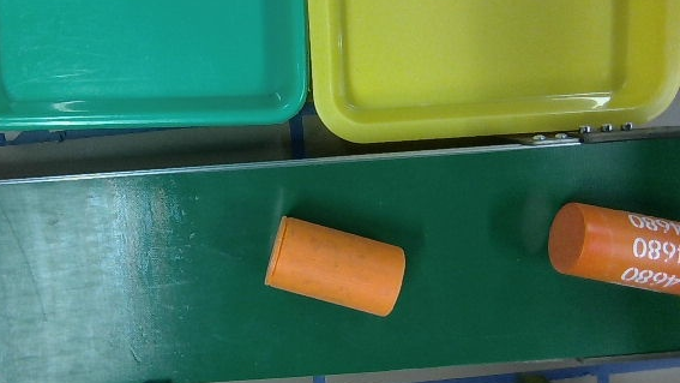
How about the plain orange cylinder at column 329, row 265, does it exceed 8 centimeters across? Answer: No.
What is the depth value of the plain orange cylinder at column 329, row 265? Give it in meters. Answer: Around 0.349 meters.
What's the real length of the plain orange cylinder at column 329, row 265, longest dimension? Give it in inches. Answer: Around 3.3 inches.
